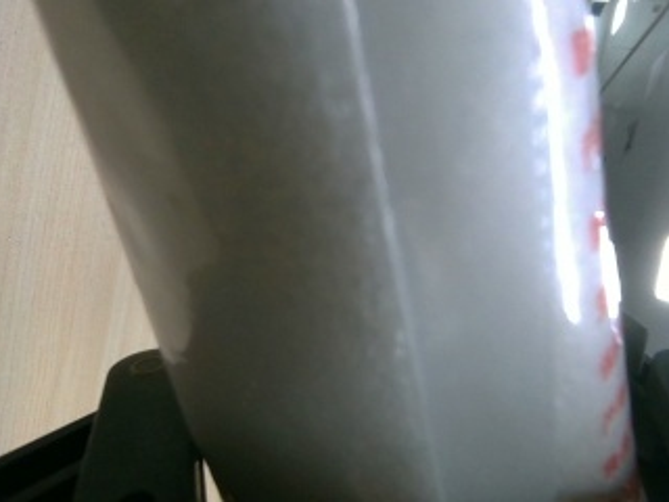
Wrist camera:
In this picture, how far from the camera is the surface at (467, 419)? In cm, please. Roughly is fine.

6 centimeters.

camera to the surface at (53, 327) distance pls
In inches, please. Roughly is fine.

Estimated at 8 inches.

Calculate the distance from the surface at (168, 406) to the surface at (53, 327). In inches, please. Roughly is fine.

About 6 inches apart.

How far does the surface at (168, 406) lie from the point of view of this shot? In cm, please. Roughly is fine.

Roughly 7 centimeters from the viewpoint.

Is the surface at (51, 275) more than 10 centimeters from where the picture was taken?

yes

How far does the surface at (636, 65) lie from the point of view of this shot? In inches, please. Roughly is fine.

Its depth is about 74 inches.

